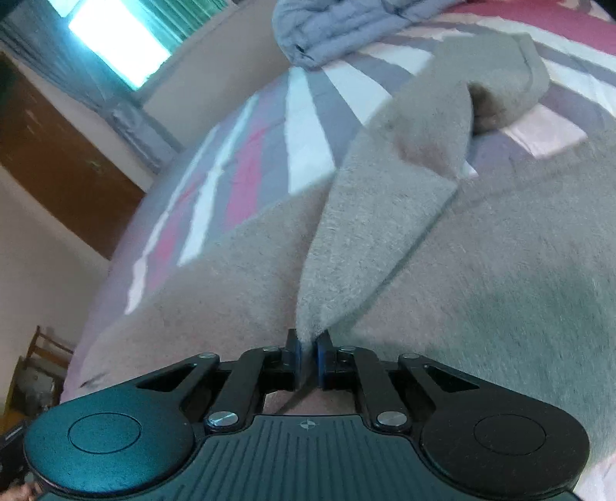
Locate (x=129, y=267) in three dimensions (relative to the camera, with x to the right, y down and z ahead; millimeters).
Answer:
(-406, 6, 551)

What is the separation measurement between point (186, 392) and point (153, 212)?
0.786m

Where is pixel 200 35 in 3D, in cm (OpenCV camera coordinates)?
(-57.0, -118.6, 104.9)

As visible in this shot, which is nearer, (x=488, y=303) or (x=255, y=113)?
(x=488, y=303)

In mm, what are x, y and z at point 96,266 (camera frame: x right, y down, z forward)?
(-1764, 16, 1887)

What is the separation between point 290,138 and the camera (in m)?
0.387

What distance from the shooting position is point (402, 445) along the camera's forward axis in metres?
0.047

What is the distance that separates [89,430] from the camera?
40mm

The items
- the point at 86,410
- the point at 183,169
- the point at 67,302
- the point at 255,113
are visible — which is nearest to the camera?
the point at 86,410

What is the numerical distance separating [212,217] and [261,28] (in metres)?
1.317

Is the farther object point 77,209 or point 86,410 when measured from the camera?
point 77,209

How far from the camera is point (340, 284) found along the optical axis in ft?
0.444

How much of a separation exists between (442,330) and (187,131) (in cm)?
168.4

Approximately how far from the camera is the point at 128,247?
2.216ft

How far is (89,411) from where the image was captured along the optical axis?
0.046 meters

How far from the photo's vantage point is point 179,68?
114.6 centimetres

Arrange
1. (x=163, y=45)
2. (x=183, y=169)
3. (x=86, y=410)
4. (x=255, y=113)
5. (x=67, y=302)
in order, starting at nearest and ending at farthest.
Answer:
(x=86, y=410), (x=255, y=113), (x=183, y=169), (x=163, y=45), (x=67, y=302)

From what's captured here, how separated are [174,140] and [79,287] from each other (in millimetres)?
1385

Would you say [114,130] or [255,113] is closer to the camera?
[255,113]

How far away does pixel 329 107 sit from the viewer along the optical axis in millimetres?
379

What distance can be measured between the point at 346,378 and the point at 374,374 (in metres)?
0.013

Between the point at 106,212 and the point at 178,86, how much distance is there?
40.62 inches

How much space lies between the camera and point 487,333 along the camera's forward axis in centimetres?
9.7
